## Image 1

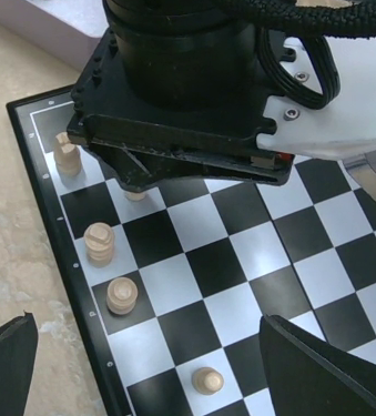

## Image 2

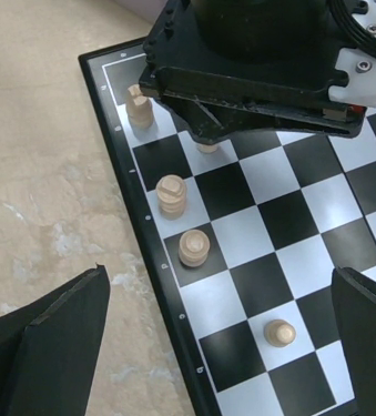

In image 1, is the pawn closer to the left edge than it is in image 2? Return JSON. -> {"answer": "yes"}
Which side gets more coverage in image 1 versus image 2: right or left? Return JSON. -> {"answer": "right"}
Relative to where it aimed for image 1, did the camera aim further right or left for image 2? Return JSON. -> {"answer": "left"}
